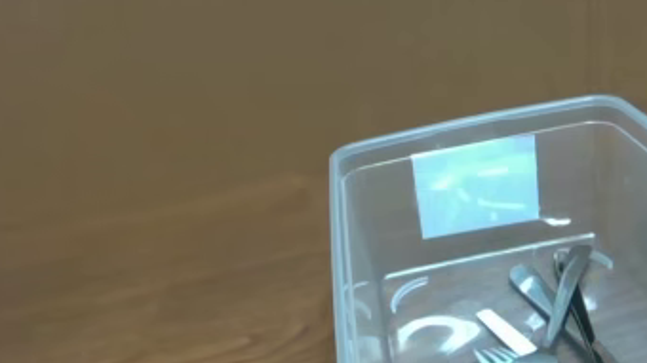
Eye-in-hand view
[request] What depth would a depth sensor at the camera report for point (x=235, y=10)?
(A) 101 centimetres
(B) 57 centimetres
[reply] B
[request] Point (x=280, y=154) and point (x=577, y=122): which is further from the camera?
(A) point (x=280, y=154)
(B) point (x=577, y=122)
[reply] A
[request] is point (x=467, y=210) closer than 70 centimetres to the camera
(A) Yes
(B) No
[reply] A
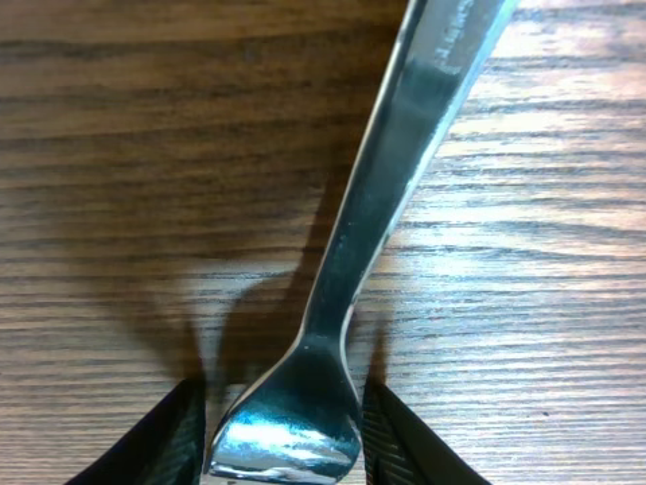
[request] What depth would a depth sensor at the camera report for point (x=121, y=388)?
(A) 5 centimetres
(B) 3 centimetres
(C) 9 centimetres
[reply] C
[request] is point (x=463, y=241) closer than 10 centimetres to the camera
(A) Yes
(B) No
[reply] A
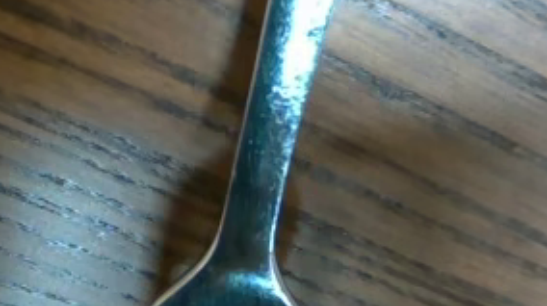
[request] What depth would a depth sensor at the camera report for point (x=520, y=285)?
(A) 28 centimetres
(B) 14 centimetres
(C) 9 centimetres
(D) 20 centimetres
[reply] C
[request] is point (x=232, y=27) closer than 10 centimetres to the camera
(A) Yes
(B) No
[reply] A
